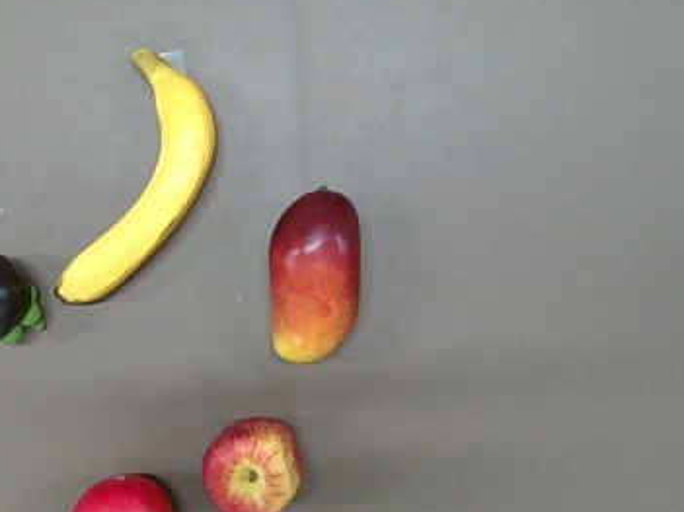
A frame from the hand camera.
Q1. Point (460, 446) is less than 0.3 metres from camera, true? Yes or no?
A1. No

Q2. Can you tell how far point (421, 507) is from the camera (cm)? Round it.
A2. Approximately 58 centimetres

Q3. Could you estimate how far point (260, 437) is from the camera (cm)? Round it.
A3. Approximately 51 centimetres

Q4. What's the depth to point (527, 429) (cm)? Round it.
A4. Approximately 58 centimetres

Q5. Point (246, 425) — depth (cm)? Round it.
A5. Approximately 52 centimetres

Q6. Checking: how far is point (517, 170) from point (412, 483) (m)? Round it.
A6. Approximately 0.24 metres

